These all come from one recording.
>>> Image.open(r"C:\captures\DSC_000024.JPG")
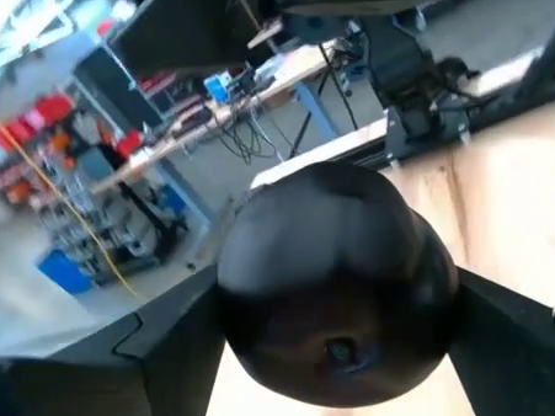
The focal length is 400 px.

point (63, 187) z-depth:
2.89 m
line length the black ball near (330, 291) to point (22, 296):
5.01 m
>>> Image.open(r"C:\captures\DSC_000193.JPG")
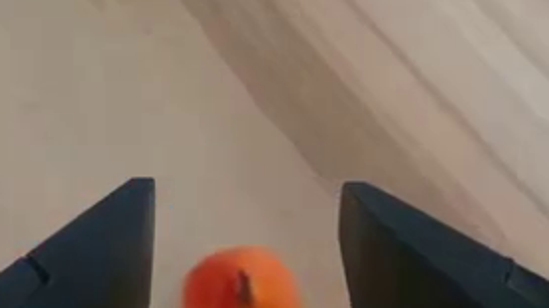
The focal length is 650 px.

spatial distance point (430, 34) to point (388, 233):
0.15 m
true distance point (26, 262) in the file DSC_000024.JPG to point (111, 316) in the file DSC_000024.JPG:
2.16 m
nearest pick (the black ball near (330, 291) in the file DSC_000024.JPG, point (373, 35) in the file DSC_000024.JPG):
the black ball near (330, 291) in the file DSC_000024.JPG
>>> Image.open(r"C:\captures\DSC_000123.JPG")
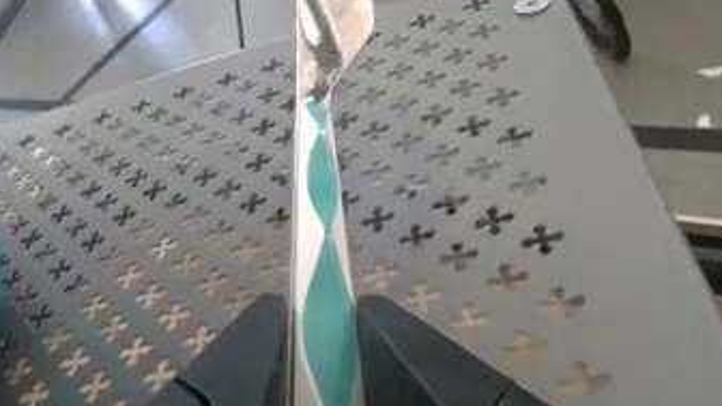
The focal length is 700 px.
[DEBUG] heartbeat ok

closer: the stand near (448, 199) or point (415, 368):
point (415, 368)
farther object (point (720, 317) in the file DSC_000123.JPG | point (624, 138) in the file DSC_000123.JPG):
point (624, 138) in the file DSC_000123.JPG
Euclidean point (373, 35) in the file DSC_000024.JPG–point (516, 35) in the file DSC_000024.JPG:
2.79 m
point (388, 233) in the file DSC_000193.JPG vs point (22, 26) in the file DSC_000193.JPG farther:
point (22, 26) in the file DSC_000193.JPG
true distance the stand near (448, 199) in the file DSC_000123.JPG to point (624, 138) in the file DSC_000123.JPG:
0.04 m
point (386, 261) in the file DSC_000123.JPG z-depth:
0.14 m
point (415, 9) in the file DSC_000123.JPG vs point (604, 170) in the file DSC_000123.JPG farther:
point (415, 9) in the file DSC_000123.JPG
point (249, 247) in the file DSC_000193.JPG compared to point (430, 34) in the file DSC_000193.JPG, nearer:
point (249, 247) in the file DSC_000193.JPG
